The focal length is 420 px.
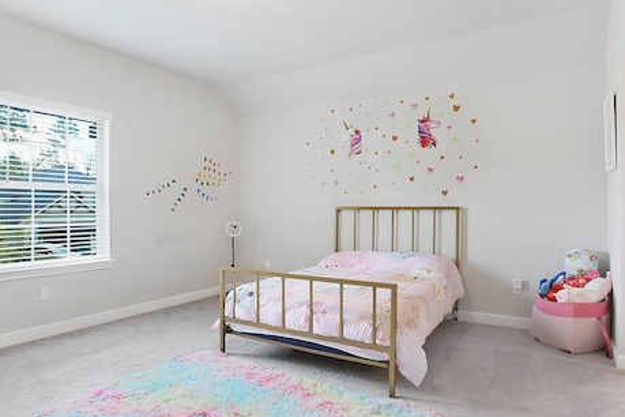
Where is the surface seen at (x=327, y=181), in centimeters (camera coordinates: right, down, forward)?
(17, -31, 492)

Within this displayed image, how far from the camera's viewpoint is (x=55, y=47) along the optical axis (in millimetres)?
3574

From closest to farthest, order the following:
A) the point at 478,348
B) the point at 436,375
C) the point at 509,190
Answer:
the point at 436,375 → the point at 478,348 → the point at 509,190

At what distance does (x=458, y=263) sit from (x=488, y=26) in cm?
213

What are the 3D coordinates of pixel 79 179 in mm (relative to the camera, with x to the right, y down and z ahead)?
(-2152, -273, 3866)

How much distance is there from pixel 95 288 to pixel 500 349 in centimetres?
354

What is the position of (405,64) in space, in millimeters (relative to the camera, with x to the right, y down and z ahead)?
(896, -1396, 4093)

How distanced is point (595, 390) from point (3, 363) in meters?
3.87

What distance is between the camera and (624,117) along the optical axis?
2796 mm

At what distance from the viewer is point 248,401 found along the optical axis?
236cm

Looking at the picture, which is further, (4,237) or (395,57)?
(395,57)

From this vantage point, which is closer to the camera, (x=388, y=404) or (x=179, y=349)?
(x=388, y=404)

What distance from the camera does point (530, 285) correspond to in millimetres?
3872

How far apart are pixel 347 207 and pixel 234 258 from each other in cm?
174

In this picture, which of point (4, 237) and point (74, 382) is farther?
point (4, 237)

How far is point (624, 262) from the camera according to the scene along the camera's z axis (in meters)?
2.89

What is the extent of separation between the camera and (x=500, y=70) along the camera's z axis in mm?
3907

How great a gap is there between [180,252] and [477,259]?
315 centimetres

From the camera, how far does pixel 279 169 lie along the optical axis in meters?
5.25

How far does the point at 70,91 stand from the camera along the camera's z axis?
3.70m

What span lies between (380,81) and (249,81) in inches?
61.1

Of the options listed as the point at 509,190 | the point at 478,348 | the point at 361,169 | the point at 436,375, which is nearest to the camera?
the point at 436,375

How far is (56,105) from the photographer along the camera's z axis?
11.8 feet
